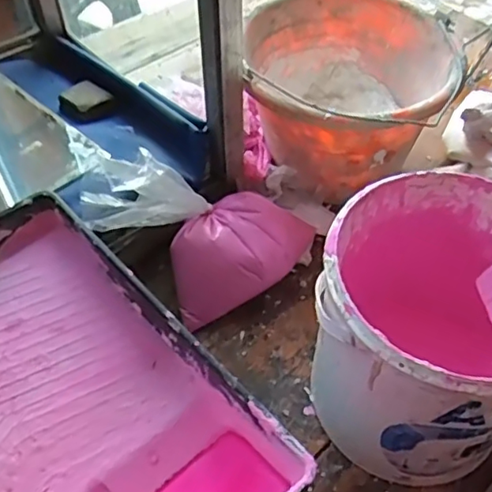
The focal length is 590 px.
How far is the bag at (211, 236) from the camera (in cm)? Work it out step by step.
Edges: (96, 148), (246, 302)
Actual size ≈ 20.7 cm
Size in pixels = √((246 - 96)² + (302 - 148)²) = 215 px
Depth = focal length × actual size / size in pixels = 590 × 20.7 / 215 = 56.8 cm
